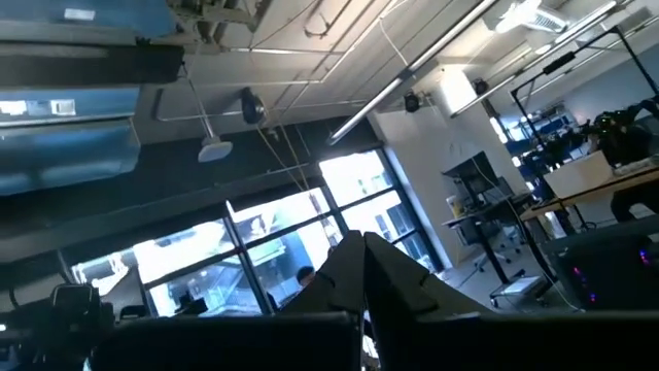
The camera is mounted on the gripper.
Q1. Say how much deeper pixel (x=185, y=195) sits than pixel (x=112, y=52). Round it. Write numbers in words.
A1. One hundred thirty-four centimetres.

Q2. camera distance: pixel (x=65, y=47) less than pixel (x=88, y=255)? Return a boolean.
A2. True

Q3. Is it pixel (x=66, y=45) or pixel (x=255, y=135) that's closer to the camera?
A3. Pixel (x=66, y=45).

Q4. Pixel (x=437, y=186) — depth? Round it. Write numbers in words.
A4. Four hundred seventy-one centimetres.

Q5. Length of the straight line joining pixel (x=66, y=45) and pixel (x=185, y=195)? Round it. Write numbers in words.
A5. One hundred seventy-four centimetres.

